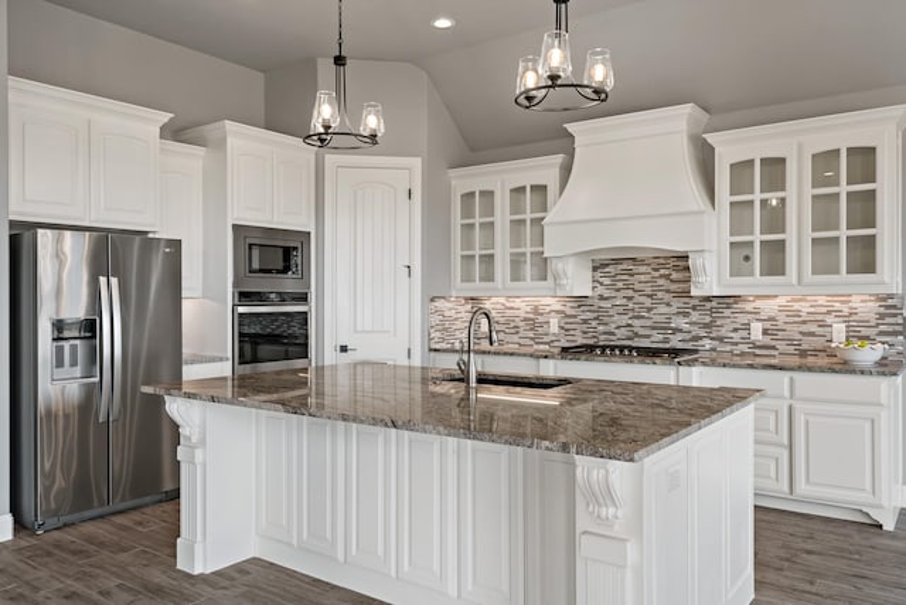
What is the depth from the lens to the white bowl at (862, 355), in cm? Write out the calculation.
Edges: (833, 346), (885, 346)
Actual span parallel to the image plane ≈ 30.5 cm
Span in the image = 885 − 833 = 52 px
Focal length ≈ 700 px
Distance from the camera = focal length × actual span ÷ span in the image = 700 × 30.5 ÷ 52 = 410.6 cm
